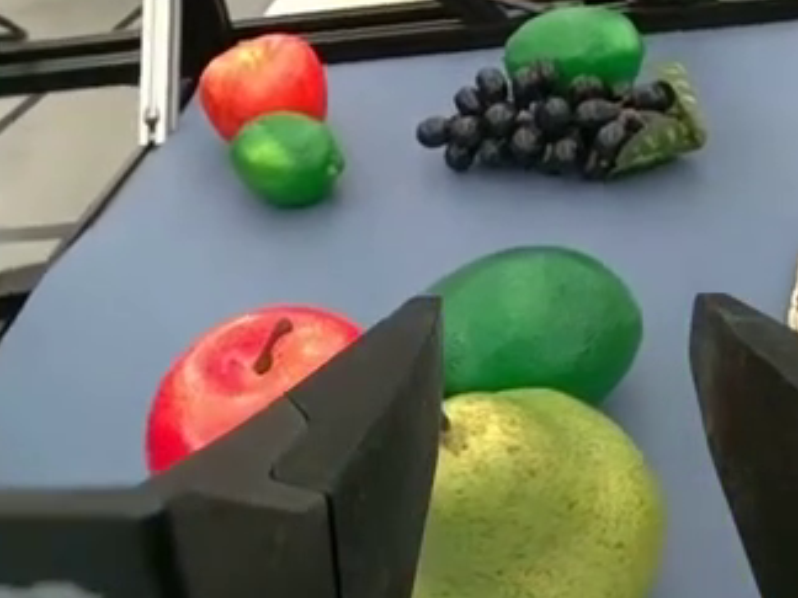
sideways alignment to the red apple @ (252, 358): 8.2 centimetres left
forward reach from the gripper tips to the pear @ (548, 508): 4.9 centimetres
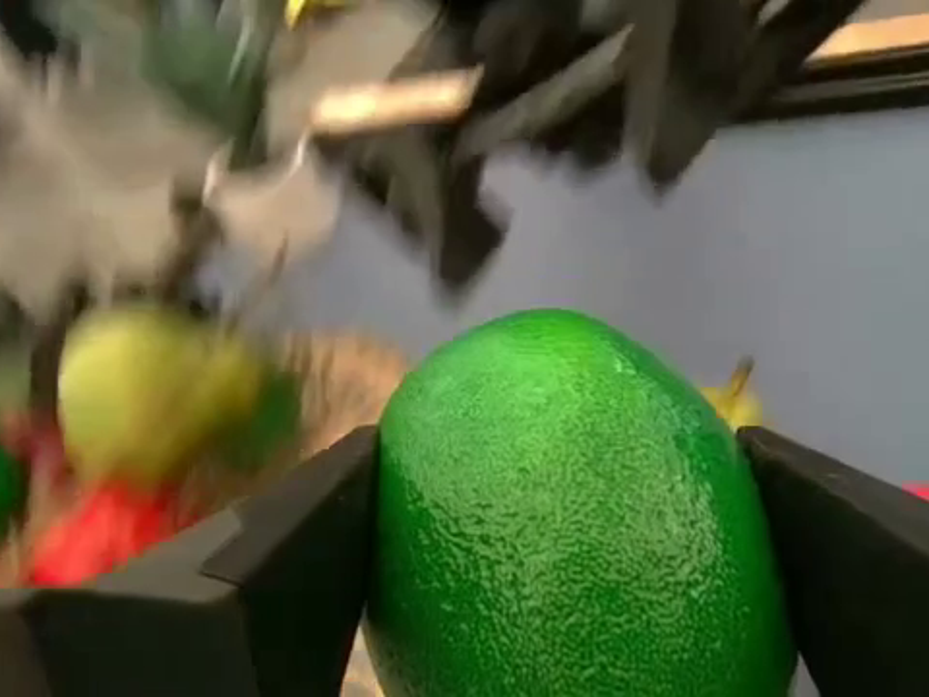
sideways alignment to the pear @ (161, 378): 16.8 centimetres left
forward reach from the gripper tips to the pear @ (161, 378): 16.7 centimetres
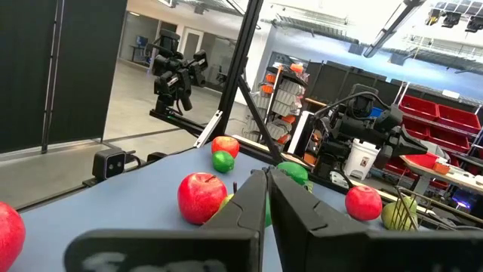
sideways alignment to the red apple @ (201, 190): 7.2 centimetres left
forward reach from the gripper tips to the red apple @ (201, 190): 22.0 centimetres
